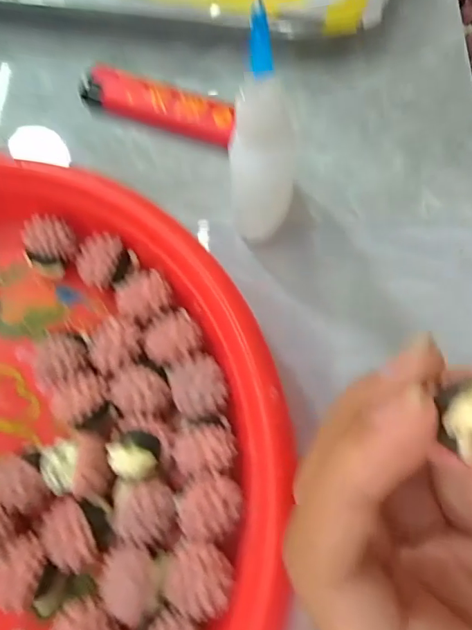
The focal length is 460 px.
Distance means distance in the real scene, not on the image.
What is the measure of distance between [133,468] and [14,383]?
64 mm

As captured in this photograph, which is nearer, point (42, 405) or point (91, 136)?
point (42, 405)

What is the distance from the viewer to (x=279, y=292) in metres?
0.179

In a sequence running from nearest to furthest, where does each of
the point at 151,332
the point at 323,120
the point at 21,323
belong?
the point at 151,332, the point at 21,323, the point at 323,120

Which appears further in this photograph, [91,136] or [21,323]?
[91,136]

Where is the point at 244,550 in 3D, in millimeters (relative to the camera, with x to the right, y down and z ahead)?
(3, 69, 135)

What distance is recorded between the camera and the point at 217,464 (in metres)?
0.144

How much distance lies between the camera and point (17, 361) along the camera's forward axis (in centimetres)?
17.7

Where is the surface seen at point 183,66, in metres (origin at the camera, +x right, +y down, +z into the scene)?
(-0.025, -0.119, 0.220)

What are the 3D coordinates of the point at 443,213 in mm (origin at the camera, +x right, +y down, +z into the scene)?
(83, -41, 185)

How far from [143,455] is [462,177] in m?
0.164

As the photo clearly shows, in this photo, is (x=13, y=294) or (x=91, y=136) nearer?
(x=13, y=294)

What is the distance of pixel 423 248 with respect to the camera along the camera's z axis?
0.597 feet

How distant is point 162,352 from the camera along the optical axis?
16.0cm

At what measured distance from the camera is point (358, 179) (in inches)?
7.52

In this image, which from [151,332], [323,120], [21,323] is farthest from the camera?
[323,120]

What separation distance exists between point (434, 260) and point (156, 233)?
107mm

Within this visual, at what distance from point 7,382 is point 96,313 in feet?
0.136

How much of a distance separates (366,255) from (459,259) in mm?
35

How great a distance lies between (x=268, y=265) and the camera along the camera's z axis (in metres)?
0.183

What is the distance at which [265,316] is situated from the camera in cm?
17.4

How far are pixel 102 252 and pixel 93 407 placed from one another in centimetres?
5.5

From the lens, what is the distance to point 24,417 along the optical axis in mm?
169
